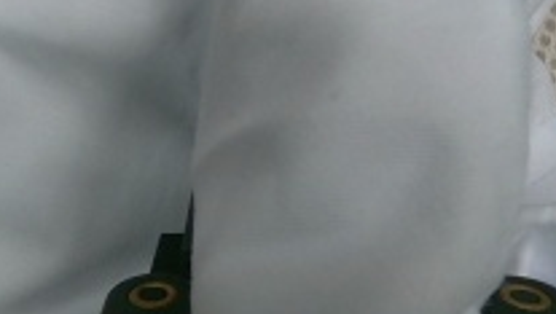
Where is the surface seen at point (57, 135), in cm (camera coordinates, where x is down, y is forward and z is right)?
(-0.4, 10.9, -4.2)

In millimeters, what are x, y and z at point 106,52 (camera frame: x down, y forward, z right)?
(-20, 112, -33)

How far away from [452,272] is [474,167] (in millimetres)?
11

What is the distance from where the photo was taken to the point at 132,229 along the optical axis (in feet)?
0.39

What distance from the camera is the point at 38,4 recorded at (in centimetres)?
10.3

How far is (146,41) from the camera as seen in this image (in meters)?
0.12

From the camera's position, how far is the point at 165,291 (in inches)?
3.12

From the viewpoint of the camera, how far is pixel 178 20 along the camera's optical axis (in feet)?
0.39

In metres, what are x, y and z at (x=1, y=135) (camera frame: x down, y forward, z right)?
(-0.004, 0.104, -0.051)

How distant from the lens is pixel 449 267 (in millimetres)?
58

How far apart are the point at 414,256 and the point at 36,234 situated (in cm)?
7.8

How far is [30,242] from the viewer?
10.8cm

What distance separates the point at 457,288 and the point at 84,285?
81mm

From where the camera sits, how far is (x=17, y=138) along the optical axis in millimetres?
106

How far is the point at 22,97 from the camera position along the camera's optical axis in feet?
0.35
